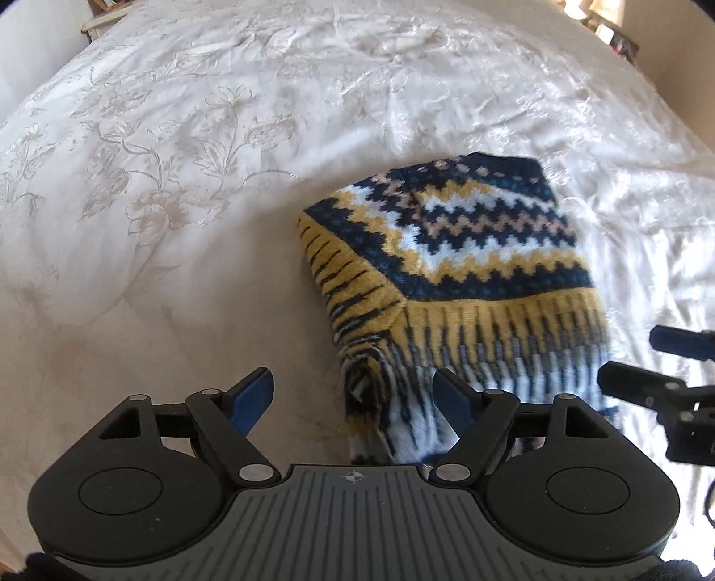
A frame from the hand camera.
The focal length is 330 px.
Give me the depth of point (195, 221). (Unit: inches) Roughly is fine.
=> Roughly 8 in.
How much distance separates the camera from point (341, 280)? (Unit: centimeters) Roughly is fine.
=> Roughly 19 cm.
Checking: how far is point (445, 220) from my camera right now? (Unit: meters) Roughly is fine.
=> Roughly 0.21 m.
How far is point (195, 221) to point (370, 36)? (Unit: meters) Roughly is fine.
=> Roughly 0.37 m.
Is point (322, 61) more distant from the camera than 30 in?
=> No.
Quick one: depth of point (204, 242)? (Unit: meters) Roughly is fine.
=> Roughly 0.19 m.
